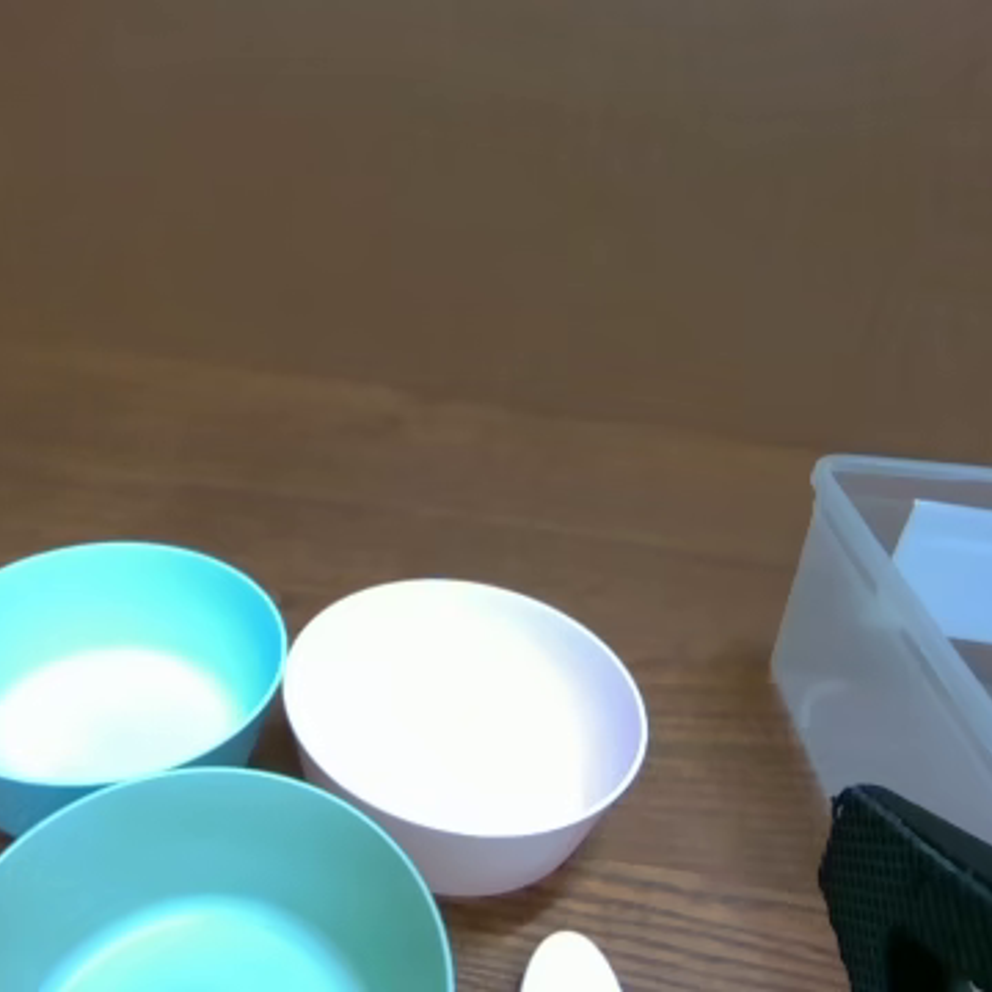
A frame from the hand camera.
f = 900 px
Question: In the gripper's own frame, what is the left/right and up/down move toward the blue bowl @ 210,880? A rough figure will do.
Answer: Left 2 inches; down 6 inches

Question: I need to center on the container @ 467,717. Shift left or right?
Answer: Right

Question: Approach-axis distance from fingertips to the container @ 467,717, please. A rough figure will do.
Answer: ~8 inches

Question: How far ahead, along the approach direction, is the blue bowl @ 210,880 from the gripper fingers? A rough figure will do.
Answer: ~4 inches

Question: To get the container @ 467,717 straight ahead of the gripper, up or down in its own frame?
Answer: Down

